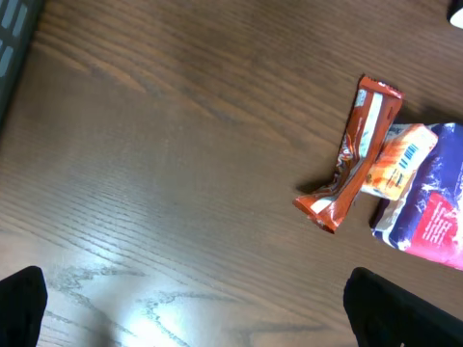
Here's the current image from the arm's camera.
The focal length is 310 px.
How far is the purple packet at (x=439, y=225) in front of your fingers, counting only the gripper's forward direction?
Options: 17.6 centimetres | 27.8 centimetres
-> 17.6 centimetres
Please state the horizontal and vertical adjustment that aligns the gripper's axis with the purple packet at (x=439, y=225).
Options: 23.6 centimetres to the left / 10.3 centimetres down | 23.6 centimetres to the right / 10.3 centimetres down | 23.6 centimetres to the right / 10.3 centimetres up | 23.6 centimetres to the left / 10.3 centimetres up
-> 23.6 centimetres to the right / 10.3 centimetres down
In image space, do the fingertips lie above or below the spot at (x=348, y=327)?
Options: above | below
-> above
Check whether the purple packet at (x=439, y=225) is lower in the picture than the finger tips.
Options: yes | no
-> no
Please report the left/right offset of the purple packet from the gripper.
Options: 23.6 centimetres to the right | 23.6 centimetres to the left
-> 23.6 centimetres to the right
